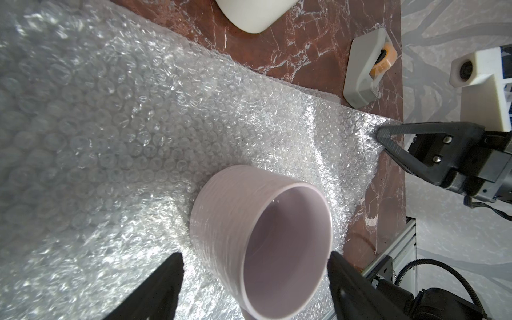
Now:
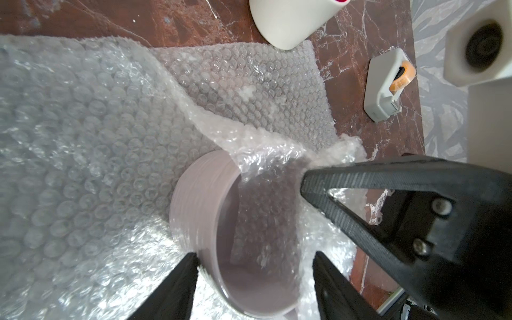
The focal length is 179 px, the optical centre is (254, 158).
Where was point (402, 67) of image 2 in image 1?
[383, 50]
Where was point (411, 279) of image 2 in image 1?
moved
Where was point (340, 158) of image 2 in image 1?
moved
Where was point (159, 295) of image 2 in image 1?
on the gripper
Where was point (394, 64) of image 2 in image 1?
[375, 47]
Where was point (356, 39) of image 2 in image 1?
[338, 17]
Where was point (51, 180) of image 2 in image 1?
out of view
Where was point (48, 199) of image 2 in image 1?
out of view
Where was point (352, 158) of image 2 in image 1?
moved
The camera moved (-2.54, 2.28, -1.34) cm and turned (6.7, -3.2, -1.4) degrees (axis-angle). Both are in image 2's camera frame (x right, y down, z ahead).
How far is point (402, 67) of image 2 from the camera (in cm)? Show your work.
Match in image 1: (383, 50)
Lens distortion: small, but non-square pixels can throw off triangulation
Depth by eye ≈ 31.9 cm
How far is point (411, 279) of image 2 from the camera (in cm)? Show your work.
Match in image 1: it moved, so can't triangulate
Depth by eye ≈ 8.9 cm
